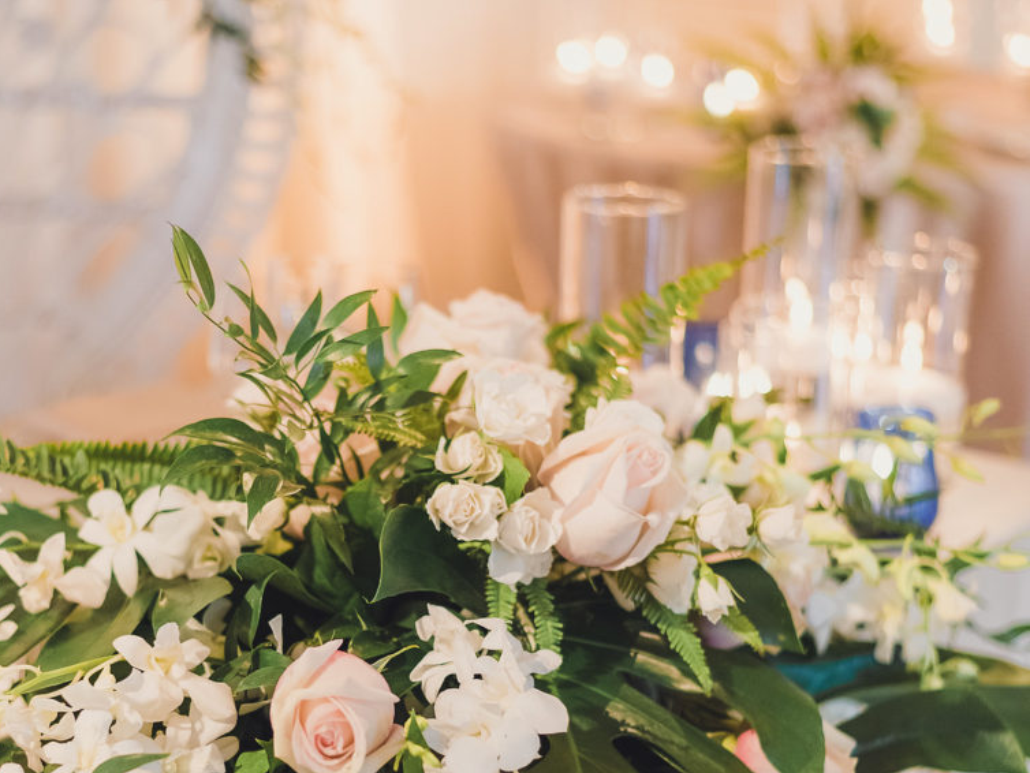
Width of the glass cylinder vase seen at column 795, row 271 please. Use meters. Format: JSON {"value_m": 0.087}
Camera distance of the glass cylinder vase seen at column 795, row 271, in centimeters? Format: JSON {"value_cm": 240.3}
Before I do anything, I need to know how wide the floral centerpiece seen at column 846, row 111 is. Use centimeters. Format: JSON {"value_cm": 37.8}
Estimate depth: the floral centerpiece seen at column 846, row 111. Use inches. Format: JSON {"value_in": 149.4}
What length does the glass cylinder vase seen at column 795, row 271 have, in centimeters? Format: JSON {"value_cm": 23.2}
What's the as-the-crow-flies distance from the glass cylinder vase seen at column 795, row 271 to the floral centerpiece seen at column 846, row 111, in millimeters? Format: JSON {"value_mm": 1473}
